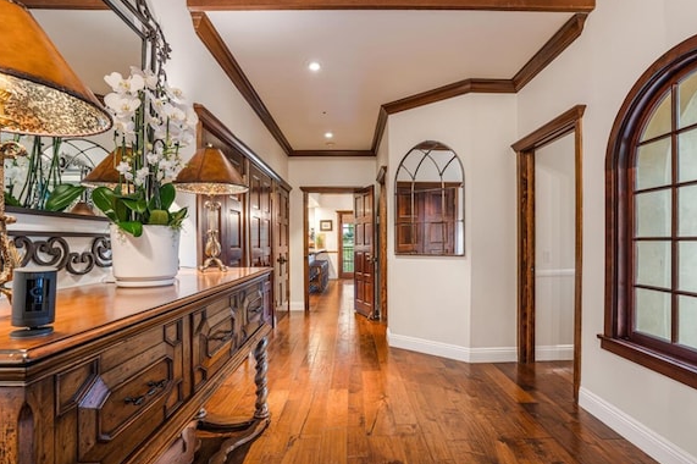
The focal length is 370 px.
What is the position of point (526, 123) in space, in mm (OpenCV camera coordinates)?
(1630, -987, 3302)

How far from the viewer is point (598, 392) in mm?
2336

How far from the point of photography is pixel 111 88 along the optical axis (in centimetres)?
144

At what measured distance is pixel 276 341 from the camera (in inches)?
167

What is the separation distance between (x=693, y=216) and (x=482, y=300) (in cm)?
188

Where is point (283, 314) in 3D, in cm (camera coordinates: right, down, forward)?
(-97, 124, 553)

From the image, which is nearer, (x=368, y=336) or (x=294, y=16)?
(x=294, y=16)

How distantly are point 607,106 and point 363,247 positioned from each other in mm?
3949

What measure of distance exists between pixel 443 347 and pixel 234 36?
3.29 m

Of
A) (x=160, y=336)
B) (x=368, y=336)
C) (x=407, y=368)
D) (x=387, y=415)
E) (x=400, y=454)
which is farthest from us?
(x=368, y=336)

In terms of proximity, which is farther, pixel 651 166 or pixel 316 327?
pixel 316 327

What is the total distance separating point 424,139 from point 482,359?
2.28 m

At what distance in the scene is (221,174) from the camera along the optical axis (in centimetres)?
186

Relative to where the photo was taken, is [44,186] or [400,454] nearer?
[44,186]

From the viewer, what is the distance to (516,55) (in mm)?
3020

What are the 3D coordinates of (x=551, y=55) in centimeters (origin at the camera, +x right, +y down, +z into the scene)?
(160, -139, 284)

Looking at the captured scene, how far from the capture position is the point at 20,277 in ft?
2.22

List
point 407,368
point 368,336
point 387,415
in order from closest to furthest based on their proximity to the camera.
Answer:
point 387,415 → point 407,368 → point 368,336

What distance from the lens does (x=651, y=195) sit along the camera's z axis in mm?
2052

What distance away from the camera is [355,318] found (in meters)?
5.55

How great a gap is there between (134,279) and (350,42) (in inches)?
92.9

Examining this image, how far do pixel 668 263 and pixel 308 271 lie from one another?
16.3ft

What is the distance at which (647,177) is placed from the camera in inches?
81.9
